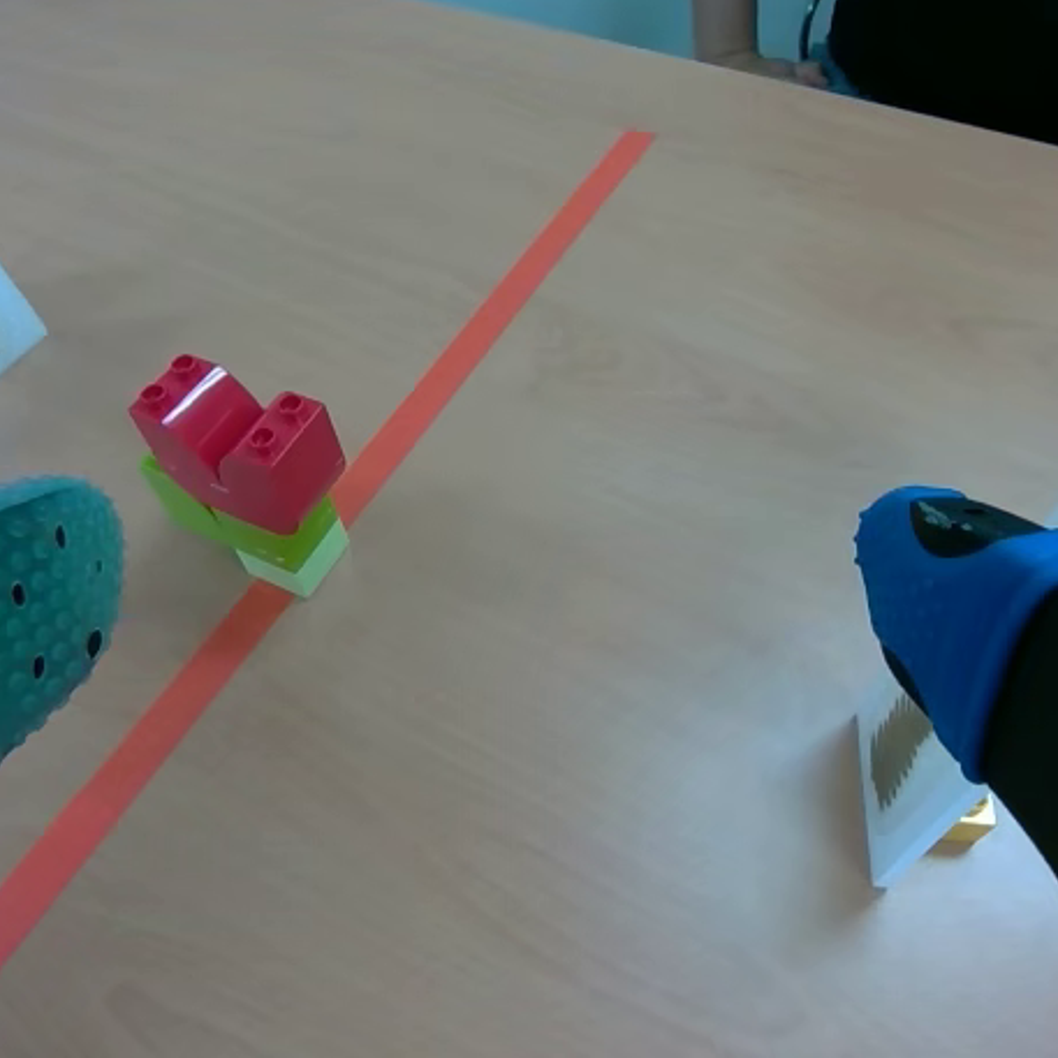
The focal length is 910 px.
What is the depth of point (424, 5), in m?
0.669
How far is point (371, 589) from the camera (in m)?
0.383
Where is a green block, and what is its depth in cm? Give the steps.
Position in the image: (288, 549)
Endpoints: (230, 545), (326, 531)
Size in the image = sqrt((326 - 230)^2 + (545 - 531)^2) = 97 px
True size: about 3.8 cm
Distance = focal length * true size / size in the image = 910 * 3.8 / 97 = 35.6 cm
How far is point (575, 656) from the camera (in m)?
0.365
